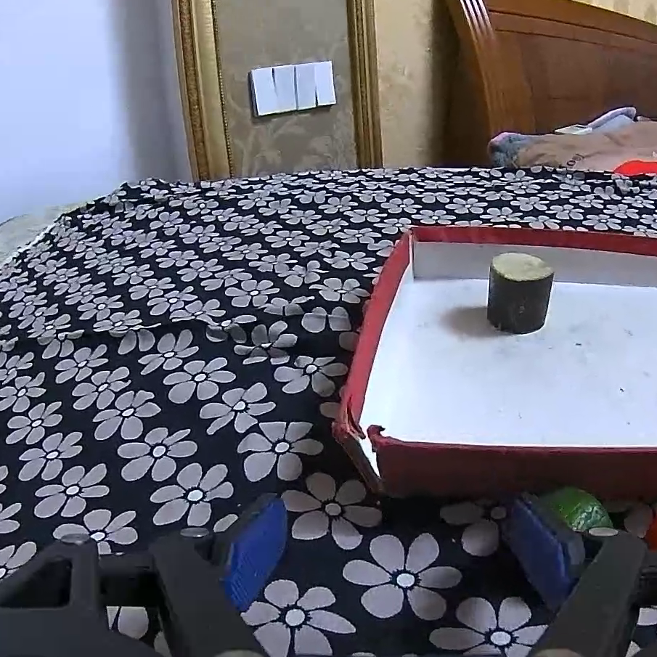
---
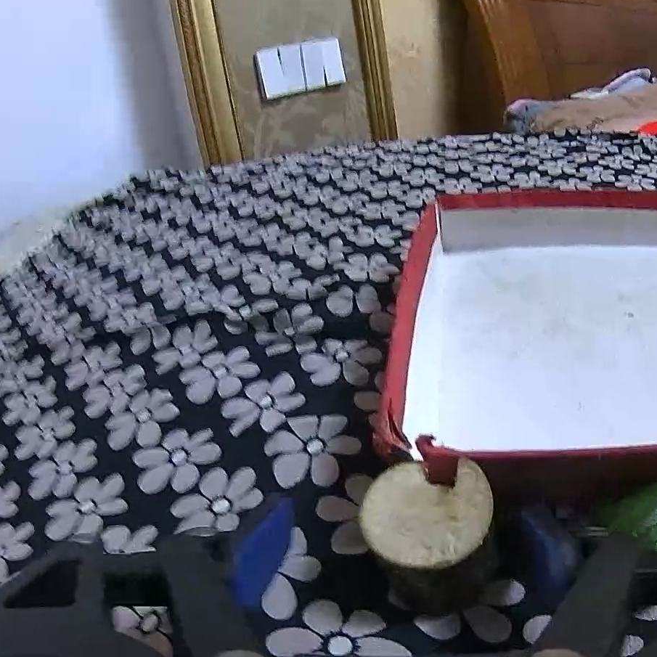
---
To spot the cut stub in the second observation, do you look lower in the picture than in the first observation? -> Yes
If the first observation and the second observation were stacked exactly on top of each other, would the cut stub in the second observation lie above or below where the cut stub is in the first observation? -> Below
